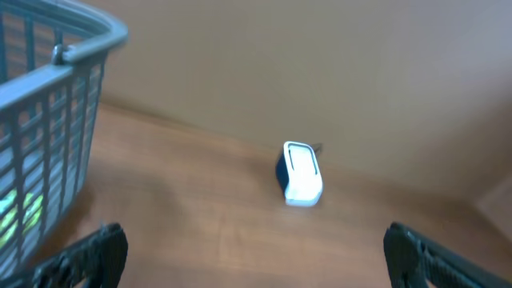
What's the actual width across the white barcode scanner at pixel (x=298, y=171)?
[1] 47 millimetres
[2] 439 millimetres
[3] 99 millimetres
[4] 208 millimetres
[3]

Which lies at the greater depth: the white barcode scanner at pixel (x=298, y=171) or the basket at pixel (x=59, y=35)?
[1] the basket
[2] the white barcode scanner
[2]

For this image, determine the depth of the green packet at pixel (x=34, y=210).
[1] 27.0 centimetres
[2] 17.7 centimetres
[1]

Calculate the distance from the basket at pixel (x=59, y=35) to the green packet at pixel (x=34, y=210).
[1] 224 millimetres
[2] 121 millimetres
[1]

